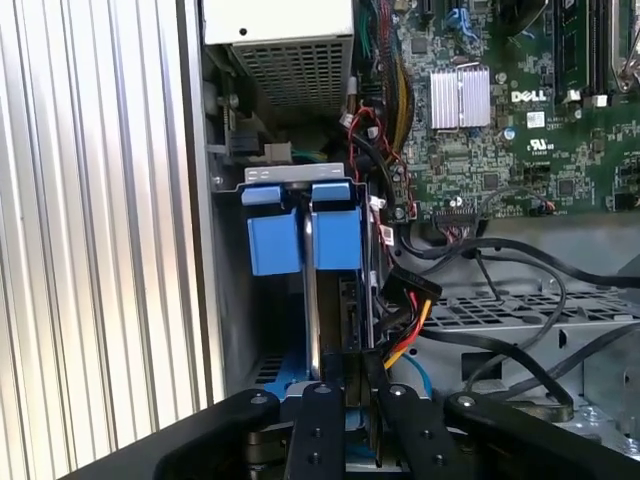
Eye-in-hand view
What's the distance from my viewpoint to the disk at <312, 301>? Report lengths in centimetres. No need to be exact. 19 cm from the camera.
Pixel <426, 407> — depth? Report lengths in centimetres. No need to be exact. Approximately 10 cm.
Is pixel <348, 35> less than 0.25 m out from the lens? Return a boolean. True
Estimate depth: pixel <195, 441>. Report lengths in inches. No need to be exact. Roughly 3 in.
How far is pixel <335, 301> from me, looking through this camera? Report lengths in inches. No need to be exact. Its depth is about 7 in.
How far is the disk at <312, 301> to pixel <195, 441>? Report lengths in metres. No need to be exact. Roughly 0.11 m.
